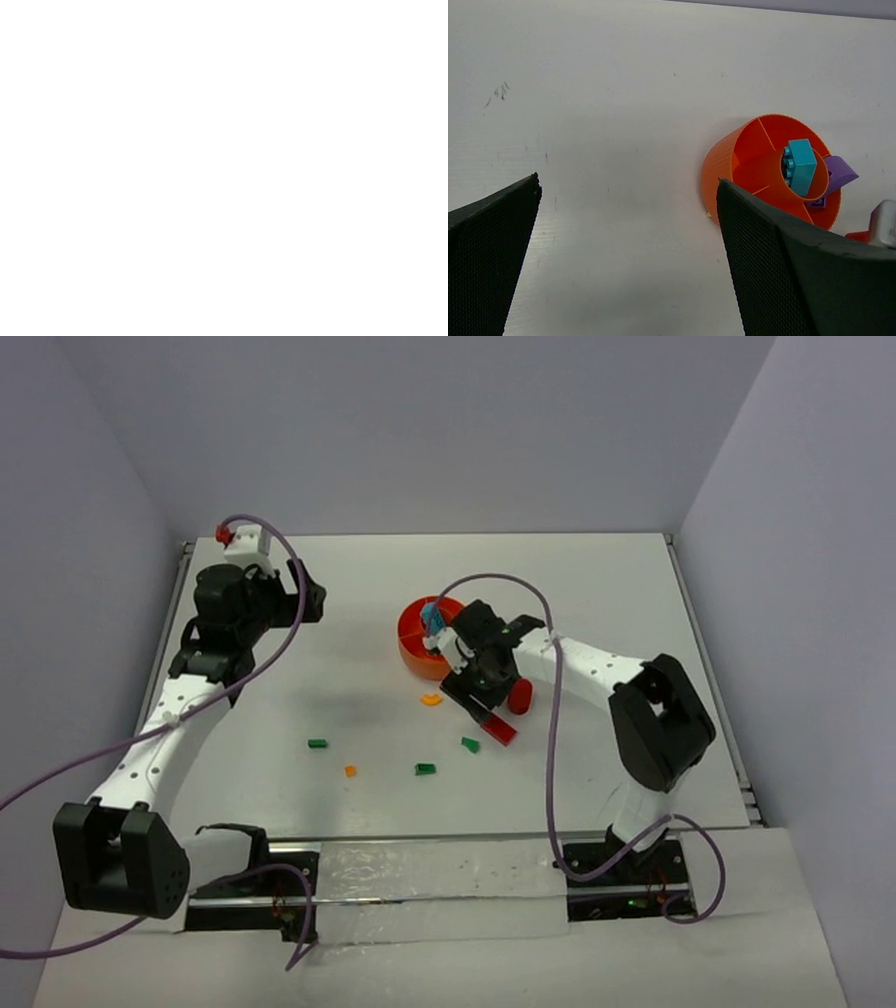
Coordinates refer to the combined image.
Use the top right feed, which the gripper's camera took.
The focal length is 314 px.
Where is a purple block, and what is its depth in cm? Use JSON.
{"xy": [840, 172], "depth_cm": 34.4}
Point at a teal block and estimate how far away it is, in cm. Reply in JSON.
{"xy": [801, 163], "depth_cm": 29.6}
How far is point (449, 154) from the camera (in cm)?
35.6
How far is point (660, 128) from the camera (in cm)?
43.5
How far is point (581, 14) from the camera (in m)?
0.468
